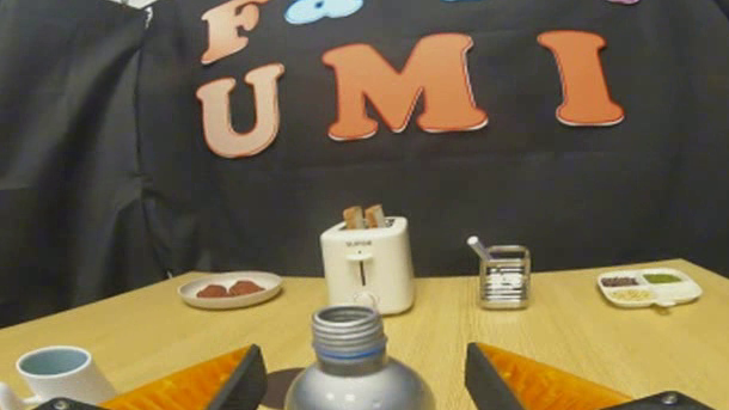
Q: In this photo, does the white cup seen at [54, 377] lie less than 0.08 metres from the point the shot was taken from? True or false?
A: false
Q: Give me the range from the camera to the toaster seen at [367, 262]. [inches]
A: The camera is 21.8 inches from the toaster seen at [367, 262].
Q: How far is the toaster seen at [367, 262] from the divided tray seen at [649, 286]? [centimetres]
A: Just about 46.2 centimetres.
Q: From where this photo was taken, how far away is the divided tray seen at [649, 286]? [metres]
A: Depth: 0.494 metres.
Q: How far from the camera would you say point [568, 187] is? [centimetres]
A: 75.0 centimetres or so.
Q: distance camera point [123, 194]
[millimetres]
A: 909 millimetres or so.
